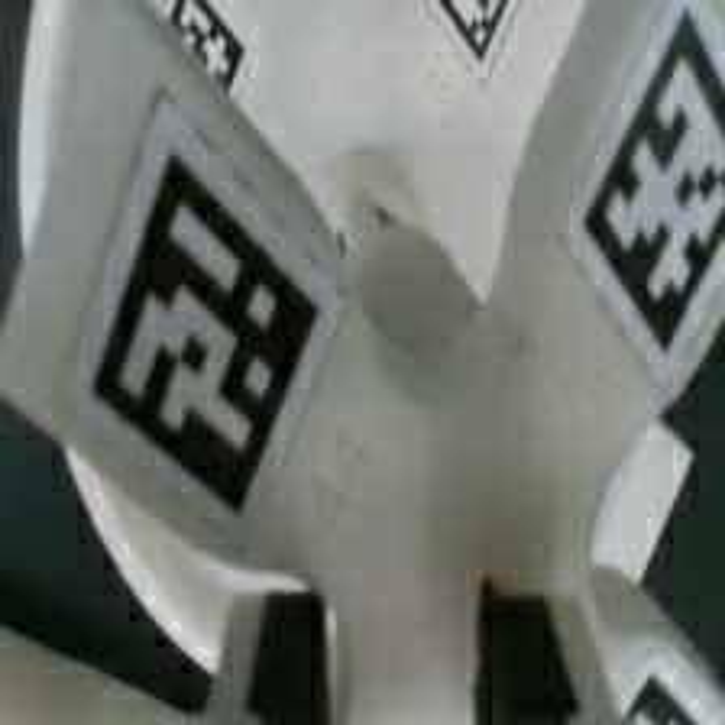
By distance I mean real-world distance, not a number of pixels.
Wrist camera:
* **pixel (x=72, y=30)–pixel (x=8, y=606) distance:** 12.1 centimetres.
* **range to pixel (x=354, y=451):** 6.5 centimetres.
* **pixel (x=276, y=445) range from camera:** 6.2 centimetres.
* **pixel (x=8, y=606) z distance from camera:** 18.6 centimetres.
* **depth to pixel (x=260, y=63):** 15.7 centimetres.
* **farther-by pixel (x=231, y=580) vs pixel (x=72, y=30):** 5.0 centimetres.
